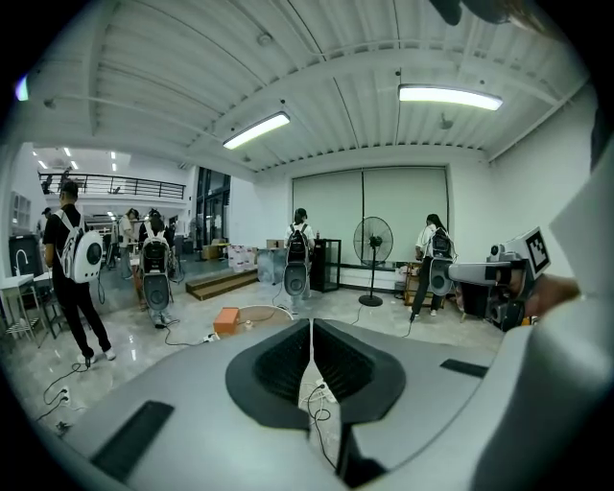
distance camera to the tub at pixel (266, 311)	1.307 meters
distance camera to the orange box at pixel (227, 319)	0.933 meters
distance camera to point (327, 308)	2.201 meters
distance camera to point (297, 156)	3.012 meters
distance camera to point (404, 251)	2.642 meters
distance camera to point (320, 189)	3.312 meters
